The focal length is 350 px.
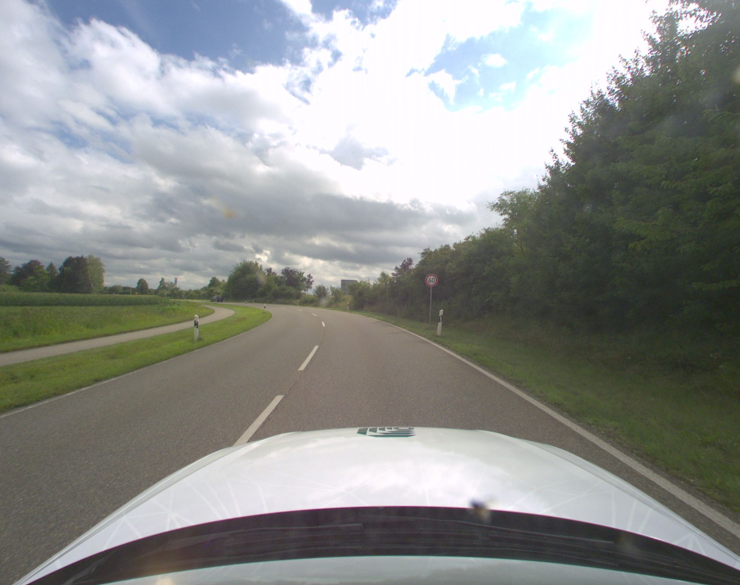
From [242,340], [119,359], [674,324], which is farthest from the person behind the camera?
[242,340]

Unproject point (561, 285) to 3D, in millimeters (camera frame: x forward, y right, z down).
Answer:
(10165, 5751, -200)

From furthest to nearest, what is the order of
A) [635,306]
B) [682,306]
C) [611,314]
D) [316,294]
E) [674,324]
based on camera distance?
[316,294] > [611,314] > [635,306] > [674,324] > [682,306]

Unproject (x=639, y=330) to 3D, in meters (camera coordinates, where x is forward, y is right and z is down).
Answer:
(8.89, 7.11, 0.98)

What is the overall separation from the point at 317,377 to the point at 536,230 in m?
9.07

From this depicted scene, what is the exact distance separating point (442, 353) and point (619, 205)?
17.8ft

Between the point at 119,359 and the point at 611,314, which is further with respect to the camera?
the point at 611,314

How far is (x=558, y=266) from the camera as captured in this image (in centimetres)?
945

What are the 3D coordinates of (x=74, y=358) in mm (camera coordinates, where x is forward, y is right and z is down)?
(10382, -8538, 1887)

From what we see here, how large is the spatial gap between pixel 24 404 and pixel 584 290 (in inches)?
487

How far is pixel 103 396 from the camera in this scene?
5.94 metres

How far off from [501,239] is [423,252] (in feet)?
27.7

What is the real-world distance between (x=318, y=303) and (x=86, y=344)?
47046 mm

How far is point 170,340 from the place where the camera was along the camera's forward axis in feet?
47.3

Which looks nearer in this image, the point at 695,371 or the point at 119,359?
the point at 695,371

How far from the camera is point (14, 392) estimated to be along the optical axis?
20.8 feet

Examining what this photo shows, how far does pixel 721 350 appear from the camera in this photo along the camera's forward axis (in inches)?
256

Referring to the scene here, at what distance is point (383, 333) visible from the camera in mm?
14948

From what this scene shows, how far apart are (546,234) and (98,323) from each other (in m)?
22.1

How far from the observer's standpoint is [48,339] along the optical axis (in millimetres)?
14423

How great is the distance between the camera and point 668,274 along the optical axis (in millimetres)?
8507

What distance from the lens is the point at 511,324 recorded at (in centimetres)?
1389

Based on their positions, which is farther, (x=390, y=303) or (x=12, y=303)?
(x=12, y=303)
